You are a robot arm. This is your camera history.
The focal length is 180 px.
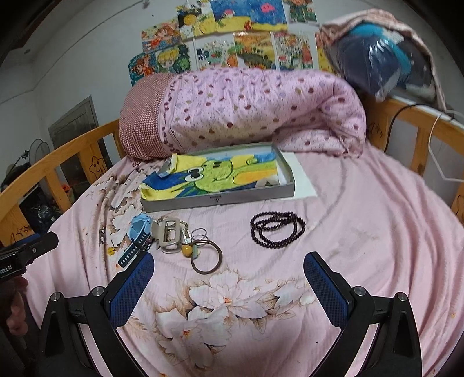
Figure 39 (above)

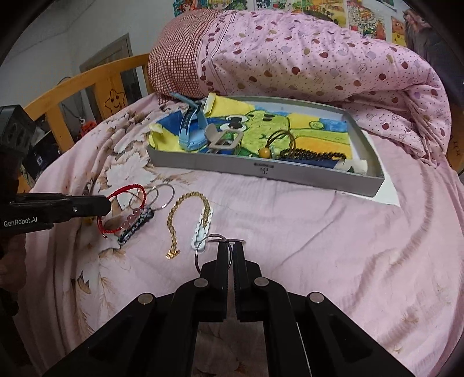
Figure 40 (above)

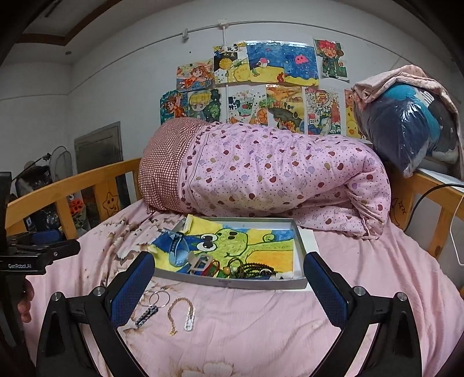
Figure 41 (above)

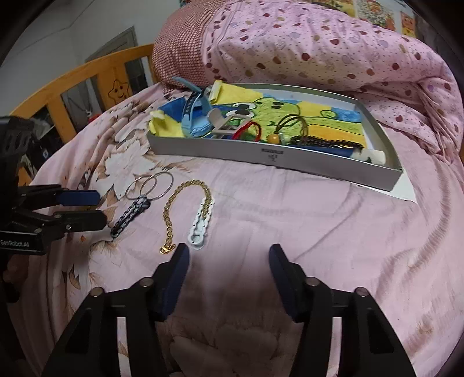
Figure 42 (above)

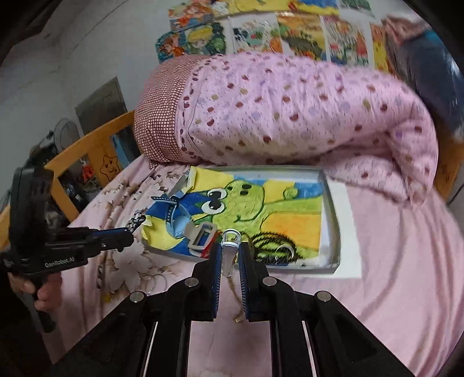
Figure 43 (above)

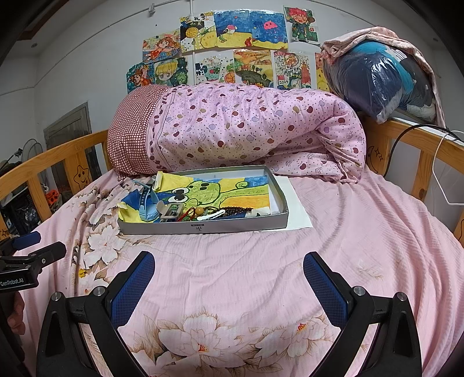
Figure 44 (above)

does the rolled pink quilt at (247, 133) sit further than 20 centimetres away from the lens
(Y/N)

Y

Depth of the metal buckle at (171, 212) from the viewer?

That's 34.6 centimetres.

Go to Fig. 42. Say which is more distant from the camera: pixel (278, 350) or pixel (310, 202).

Pixel (310, 202) is the more distant one.

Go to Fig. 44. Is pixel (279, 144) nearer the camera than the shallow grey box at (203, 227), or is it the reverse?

The shallow grey box at (203, 227).

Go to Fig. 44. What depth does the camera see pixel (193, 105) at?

Around 52.3 centimetres.

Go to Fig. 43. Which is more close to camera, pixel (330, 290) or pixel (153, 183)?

I'd say pixel (330, 290).

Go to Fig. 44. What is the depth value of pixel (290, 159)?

Roughly 52.1 centimetres from the viewpoint.

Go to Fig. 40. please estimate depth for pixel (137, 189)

23.2 centimetres or so.

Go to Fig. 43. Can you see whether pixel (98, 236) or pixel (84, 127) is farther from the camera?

pixel (84, 127)

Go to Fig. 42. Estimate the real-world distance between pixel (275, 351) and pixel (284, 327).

Around 1.8 centimetres.

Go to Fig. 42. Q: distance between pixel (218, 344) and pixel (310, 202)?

Just about 14.5 centimetres.

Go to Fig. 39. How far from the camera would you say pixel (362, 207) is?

I'd estimate 27.3 centimetres.

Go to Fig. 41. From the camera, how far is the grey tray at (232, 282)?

It's about 32.0 centimetres away.

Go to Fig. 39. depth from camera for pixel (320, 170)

Estimated at 41.9 centimetres.

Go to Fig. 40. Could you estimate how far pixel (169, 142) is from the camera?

It's roughly 29.6 centimetres from the lens.

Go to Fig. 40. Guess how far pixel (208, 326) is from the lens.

Somewhere near 11.5 centimetres.

